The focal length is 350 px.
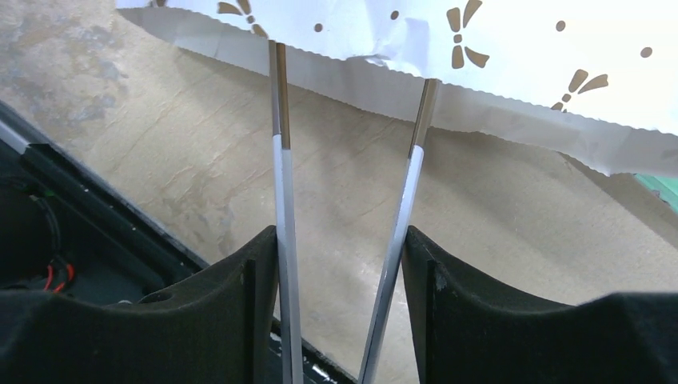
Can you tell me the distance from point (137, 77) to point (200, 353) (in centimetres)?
20.7

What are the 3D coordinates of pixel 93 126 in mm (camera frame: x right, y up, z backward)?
(-163, 45, -221)

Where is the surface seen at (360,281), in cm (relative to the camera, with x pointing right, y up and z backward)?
(1.0, -5.3, -21.6)

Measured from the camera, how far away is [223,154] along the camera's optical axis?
0.213 metres

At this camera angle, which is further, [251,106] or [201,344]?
[251,106]

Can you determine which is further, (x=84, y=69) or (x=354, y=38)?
(x=84, y=69)

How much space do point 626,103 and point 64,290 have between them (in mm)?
308

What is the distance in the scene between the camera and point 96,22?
0.688ft

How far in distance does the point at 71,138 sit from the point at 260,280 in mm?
203

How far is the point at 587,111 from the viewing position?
9.1 cm

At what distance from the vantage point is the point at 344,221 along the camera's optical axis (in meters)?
0.211

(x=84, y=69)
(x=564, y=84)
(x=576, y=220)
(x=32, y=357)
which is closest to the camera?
(x=32, y=357)

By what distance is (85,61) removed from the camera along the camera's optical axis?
214 mm

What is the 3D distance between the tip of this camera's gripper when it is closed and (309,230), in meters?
0.068

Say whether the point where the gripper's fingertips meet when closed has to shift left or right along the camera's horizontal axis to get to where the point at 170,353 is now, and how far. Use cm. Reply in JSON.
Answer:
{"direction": "left", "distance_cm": 2.7}

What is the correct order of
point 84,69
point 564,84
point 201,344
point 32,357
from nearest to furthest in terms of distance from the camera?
point 32,357 → point 201,344 → point 564,84 → point 84,69

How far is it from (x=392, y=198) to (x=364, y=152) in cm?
3.1

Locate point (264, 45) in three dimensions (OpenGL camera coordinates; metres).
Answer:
(-0.047, 0.088, -0.199)

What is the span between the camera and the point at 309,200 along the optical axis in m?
0.211

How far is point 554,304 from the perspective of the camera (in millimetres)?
75

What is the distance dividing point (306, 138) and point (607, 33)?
0.150m

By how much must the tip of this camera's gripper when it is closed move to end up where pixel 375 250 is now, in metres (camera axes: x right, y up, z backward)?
(0.020, -0.017, -0.062)

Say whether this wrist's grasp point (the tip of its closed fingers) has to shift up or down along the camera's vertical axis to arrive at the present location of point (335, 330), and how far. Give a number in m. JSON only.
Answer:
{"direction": "down", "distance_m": 0.071}

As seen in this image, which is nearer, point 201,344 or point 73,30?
point 201,344

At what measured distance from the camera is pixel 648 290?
19.6cm

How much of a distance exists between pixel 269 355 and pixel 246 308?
0.155 meters

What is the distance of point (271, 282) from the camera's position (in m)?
0.125
